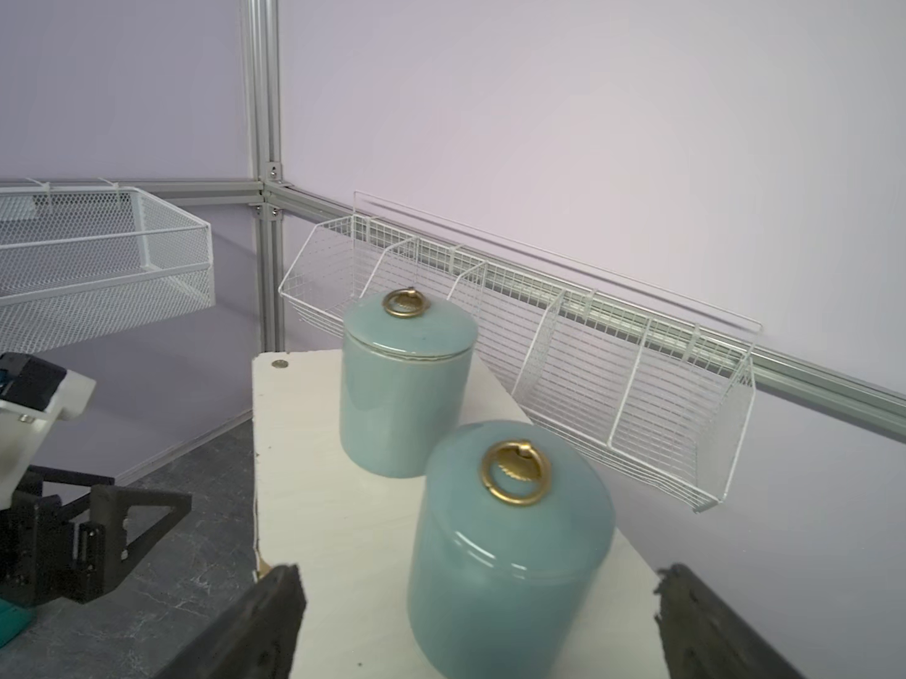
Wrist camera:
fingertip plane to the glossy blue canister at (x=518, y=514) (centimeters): 4.1
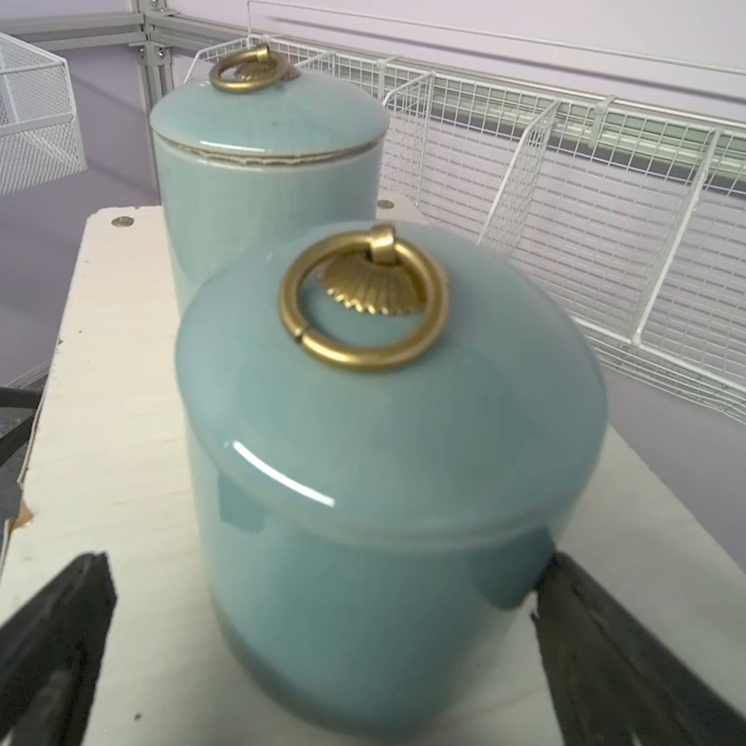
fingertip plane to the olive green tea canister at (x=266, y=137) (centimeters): 8.3
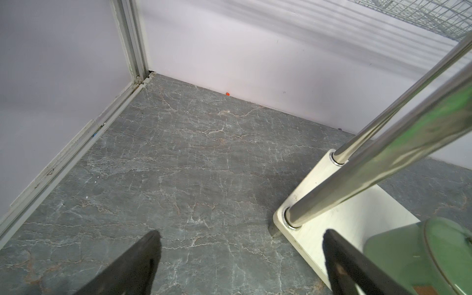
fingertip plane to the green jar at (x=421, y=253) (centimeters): 3.8
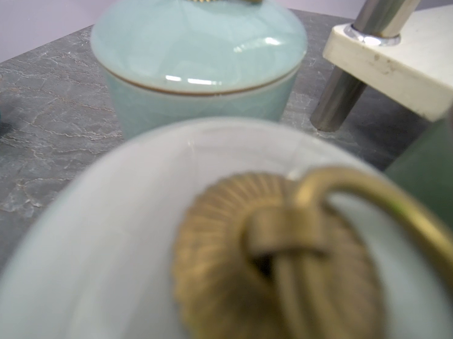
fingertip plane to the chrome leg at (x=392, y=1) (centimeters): 7.1
